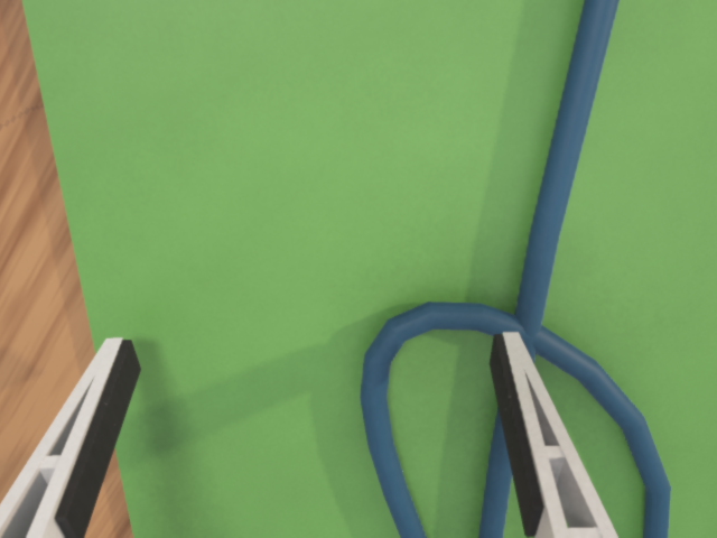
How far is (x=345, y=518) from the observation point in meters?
0.17

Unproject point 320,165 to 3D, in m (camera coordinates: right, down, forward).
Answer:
(-0.008, -0.021, 0.133)

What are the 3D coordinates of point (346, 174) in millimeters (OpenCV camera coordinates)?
(-2, -19, 134)

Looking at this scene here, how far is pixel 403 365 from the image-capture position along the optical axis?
0.15m

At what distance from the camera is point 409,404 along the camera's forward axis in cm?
15.7

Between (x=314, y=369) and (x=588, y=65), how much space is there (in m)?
0.09

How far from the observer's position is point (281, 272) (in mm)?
141

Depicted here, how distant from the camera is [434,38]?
126 millimetres

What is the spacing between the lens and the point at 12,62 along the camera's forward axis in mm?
124

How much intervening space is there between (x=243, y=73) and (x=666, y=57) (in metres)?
0.08

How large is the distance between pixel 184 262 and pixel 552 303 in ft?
0.27

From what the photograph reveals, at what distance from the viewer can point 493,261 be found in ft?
0.47

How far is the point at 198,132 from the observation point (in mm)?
129

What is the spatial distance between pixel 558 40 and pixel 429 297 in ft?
0.19

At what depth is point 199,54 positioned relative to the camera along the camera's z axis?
0.406 feet

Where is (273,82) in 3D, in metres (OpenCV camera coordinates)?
(-0.016, -0.036, 0.127)
